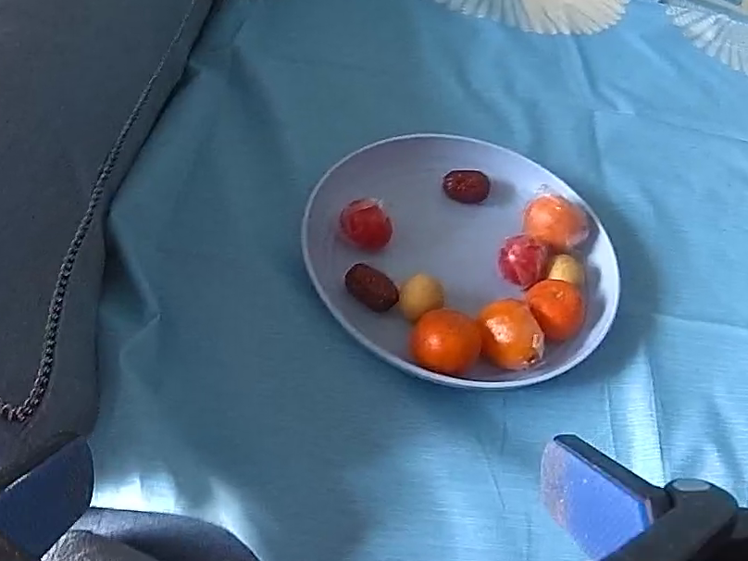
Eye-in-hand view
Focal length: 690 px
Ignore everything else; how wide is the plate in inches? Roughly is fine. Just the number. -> 8
